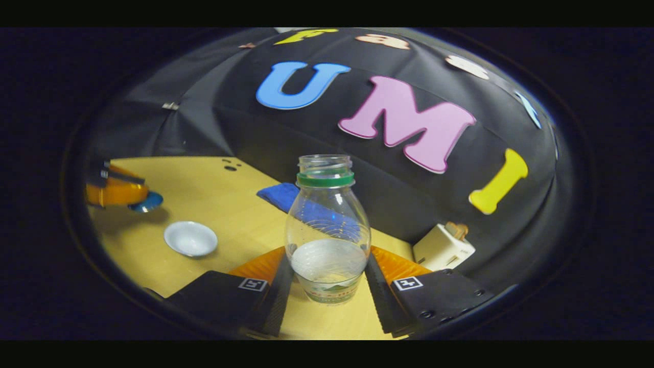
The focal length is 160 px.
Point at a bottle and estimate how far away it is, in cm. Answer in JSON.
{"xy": [328, 228], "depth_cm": 9.7}
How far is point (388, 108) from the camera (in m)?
0.409
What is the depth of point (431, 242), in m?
0.473
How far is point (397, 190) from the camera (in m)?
0.507
